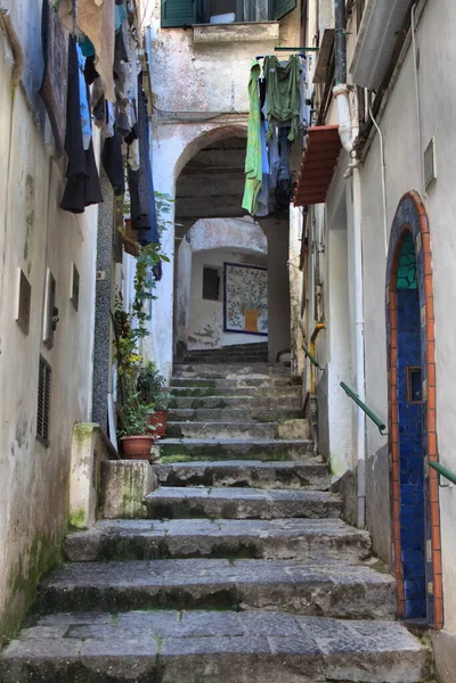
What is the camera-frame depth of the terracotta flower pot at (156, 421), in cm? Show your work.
Opposite edges: (157, 409), (157, 437)
True size across the line of sight ≈ 29.8 cm
Size in the image = 437 − 409 = 28 px
Focal length ≈ 760 px
Depth = focal length × true size ÷ size in the image = 760 × 29.8 ÷ 28 = 808.9 cm
